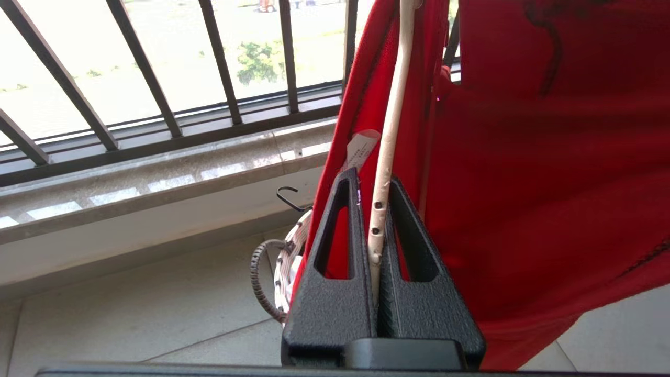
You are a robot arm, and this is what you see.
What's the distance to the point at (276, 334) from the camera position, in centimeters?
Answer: approximately 81.9 centimeters
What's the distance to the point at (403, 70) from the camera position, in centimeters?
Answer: approximately 12.0 centimeters
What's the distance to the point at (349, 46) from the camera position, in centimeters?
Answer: approximately 73.3 centimeters
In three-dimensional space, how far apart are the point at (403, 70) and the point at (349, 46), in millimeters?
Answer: approximately 672 millimeters
